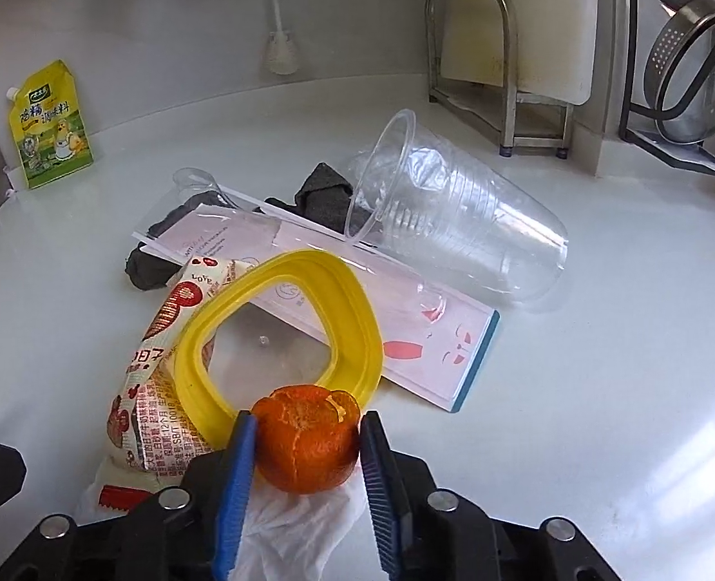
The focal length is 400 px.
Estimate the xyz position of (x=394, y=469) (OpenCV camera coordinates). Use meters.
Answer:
(0.010, 0.042, 0.087)

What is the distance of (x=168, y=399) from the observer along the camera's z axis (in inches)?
3.88

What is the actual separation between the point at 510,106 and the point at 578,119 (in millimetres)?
86

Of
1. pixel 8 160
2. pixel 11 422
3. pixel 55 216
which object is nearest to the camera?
pixel 11 422

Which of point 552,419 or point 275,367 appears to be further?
point 275,367

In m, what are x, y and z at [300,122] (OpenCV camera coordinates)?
(-0.065, -0.210, 0.457)

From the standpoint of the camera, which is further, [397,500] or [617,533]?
[617,533]

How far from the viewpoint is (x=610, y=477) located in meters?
0.122

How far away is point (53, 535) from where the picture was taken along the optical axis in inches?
1.91

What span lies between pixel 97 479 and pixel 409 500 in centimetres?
11.3

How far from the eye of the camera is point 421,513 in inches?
2.84

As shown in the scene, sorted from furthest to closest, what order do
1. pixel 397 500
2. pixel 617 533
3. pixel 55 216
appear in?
pixel 55 216
pixel 617 533
pixel 397 500

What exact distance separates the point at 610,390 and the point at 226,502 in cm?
16.8

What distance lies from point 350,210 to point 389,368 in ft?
0.272

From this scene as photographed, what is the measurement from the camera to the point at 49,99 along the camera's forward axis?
39.2cm

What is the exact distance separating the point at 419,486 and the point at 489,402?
0.273 feet

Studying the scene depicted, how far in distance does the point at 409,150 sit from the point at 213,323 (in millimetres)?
91

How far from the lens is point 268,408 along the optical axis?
111 mm

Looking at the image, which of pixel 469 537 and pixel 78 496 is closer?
pixel 469 537

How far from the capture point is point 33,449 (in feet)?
0.434

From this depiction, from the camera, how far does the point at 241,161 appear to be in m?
0.365

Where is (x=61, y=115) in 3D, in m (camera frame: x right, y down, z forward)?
(-0.401, -0.266, 0.404)

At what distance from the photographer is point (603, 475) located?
12.3 cm
